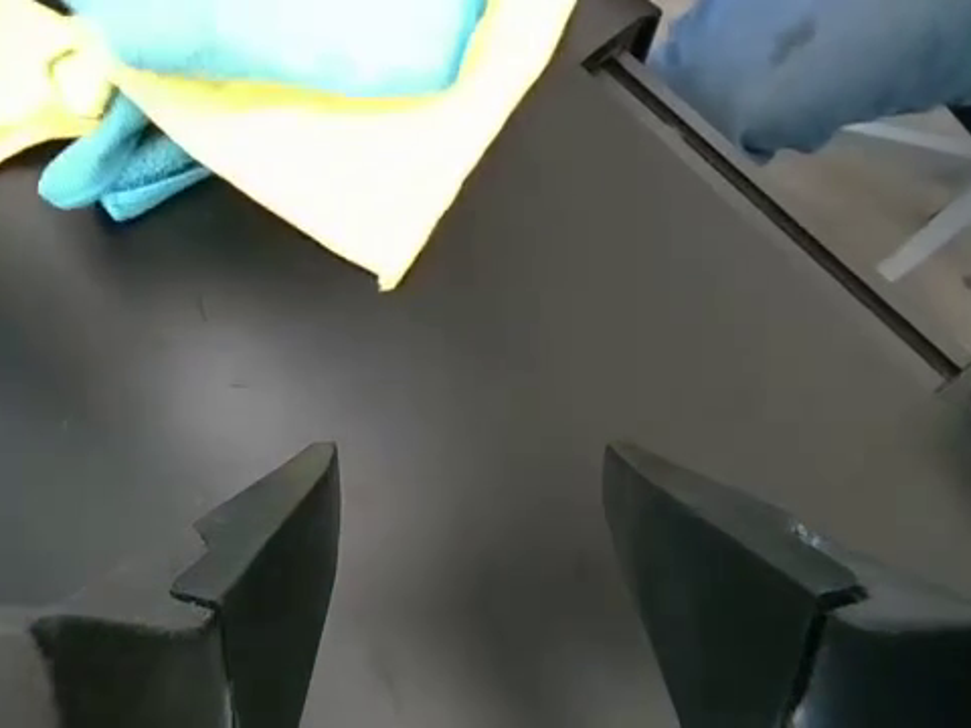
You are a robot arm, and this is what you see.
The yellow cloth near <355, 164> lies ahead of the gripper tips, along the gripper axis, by 0.154m.
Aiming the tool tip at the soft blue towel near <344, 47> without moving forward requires 0.035m to the left and 0.083m up.
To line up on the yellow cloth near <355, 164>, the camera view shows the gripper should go up.
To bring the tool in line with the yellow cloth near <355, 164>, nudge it left.
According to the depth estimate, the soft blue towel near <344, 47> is 0.223m from the camera.
